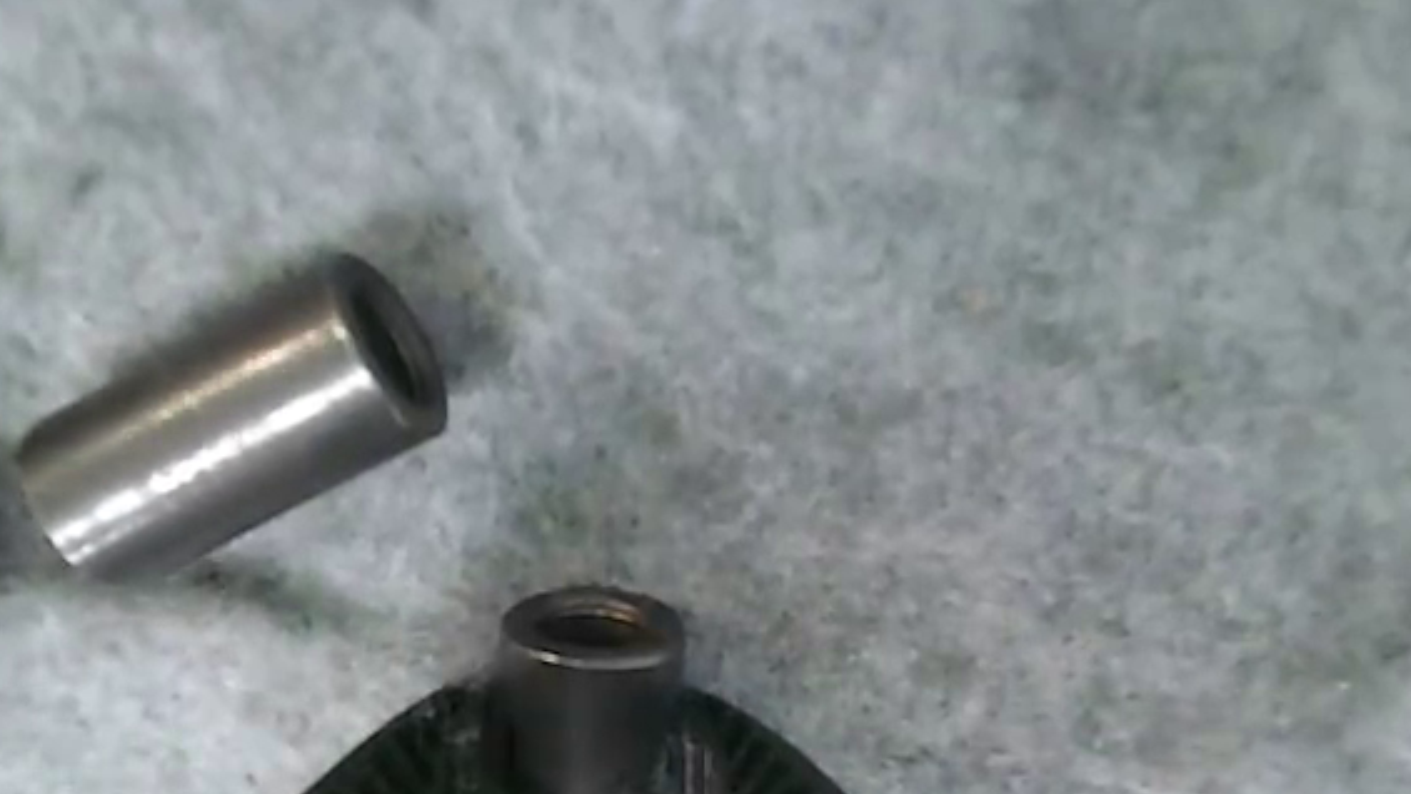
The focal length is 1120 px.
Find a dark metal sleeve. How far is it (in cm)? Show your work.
Pixel: (305, 385)
Edge pixels: (42, 524), (418, 328)
Size in the image = sqrt((418 - 42)^2 + (524 - 328)^2) = 424 px
True size ≈ 3.7 cm
Depth = focal length * true size / size in the image = 1120 * 3.7 / 424 = 9.8 cm
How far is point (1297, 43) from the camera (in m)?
0.10
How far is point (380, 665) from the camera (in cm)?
11.9
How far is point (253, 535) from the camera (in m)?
0.12
